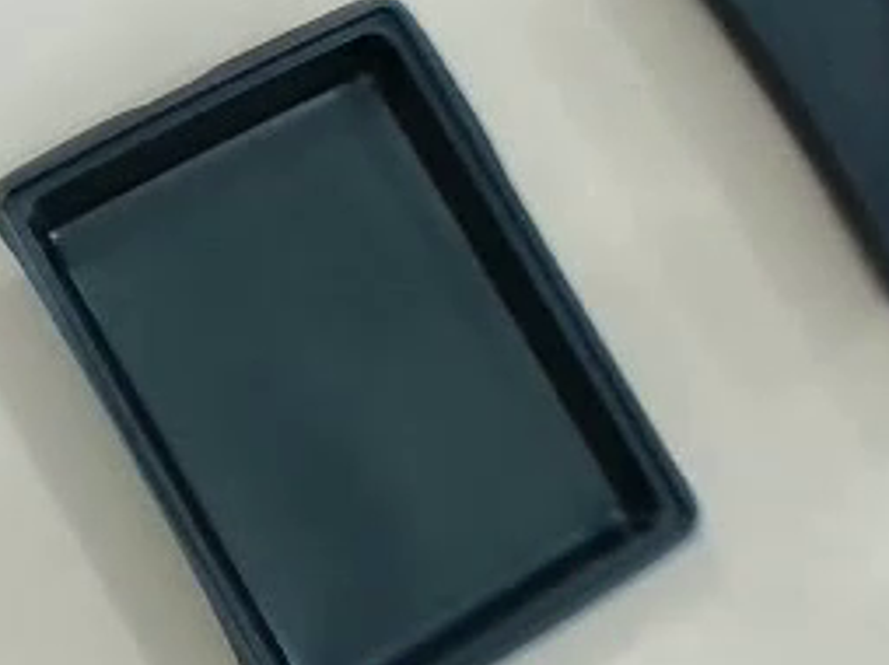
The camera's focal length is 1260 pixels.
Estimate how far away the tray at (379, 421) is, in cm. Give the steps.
Physical size ≈ 18.6 cm
Opposite edges: (193, 89), (505, 653)
Apparent size = sqrt((505 - 193)^2 + (653 - 89)^2) = 645 px
Depth = focal length * physical size / apparent size = 1260 * 18.6 / 645 = 36.3 cm
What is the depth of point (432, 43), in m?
0.395
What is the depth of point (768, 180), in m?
0.407
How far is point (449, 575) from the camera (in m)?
0.380
